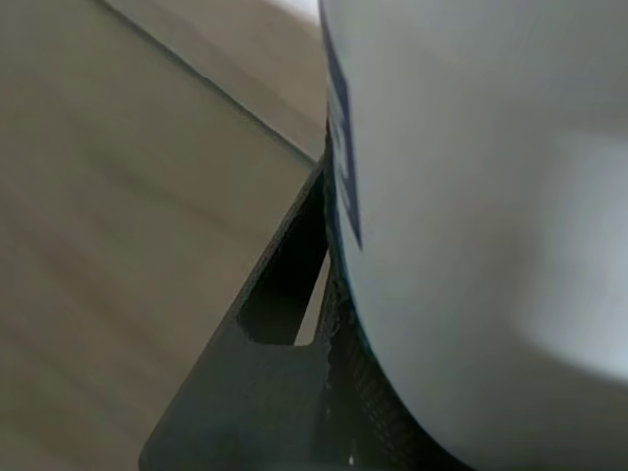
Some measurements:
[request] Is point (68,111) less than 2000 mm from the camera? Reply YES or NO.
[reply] YES.
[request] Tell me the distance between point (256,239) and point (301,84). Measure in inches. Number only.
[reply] 10
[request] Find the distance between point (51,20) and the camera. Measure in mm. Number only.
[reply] 763
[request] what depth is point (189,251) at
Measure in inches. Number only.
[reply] 37
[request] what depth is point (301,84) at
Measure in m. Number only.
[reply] 0.67
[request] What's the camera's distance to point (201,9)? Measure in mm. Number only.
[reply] 661
